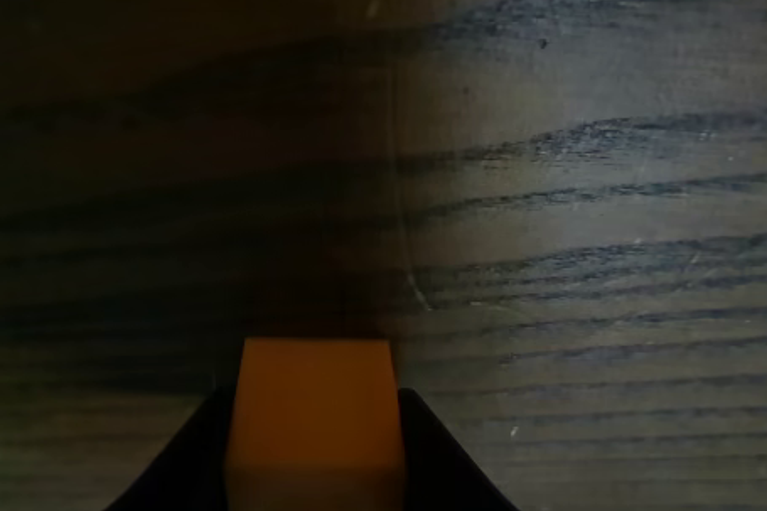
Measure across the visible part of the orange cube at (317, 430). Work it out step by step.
Real span ≈ 2.4 cm
Opposite edges: (231, 430), (400, 430)
Span in the image = 400 - 231 = 169 px
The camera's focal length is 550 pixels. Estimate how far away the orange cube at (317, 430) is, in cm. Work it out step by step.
Depth = focal length · real span / span in the image = 550 · 2.4 / 169 = 7.8 cm
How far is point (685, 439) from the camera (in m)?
0.107
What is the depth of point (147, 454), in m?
0.072
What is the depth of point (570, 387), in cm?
10.1
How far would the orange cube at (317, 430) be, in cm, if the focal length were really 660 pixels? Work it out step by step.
Depth = focal length · real span / span in the image = 660 · 2.4 / 169 = 9.4 cm
